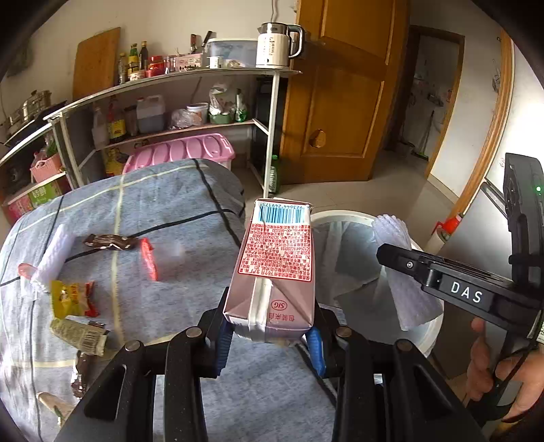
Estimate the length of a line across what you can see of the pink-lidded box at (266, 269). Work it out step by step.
Physical span ~ 3.6 cm
Edges: (234, 267), (314, 274)
Span in the image = sqrt((314 - 234)**2 + (274 - 267)**2) = 80 px
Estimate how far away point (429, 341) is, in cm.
16.4
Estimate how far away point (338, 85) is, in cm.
91.4
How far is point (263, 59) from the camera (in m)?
0.639
